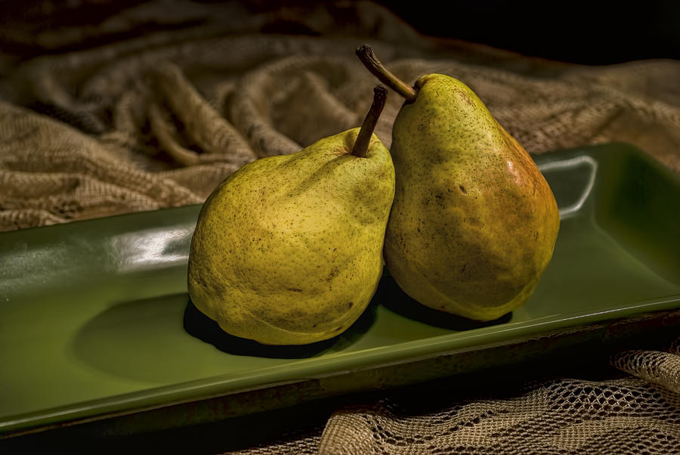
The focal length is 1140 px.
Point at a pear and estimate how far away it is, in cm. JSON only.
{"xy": [463, 202], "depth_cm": 43.7}
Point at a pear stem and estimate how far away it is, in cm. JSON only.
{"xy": [369, 122], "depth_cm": 42.2}
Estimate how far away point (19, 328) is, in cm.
48.4
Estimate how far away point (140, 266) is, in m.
0.527
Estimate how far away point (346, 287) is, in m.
0.430
